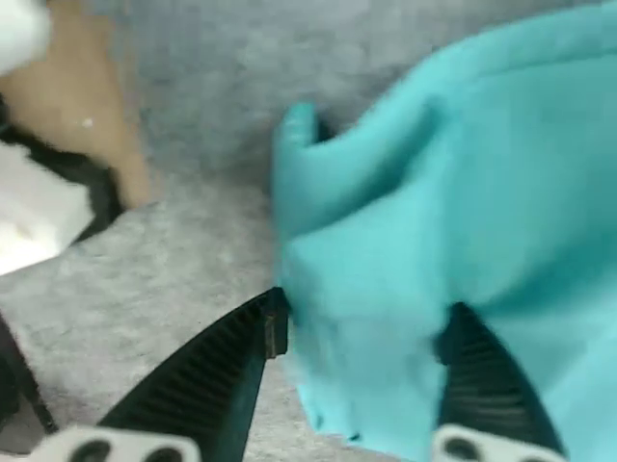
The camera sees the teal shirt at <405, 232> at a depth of 4 in.
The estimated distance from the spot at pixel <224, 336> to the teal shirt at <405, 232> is 2 in.
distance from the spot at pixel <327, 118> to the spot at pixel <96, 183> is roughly 2 in
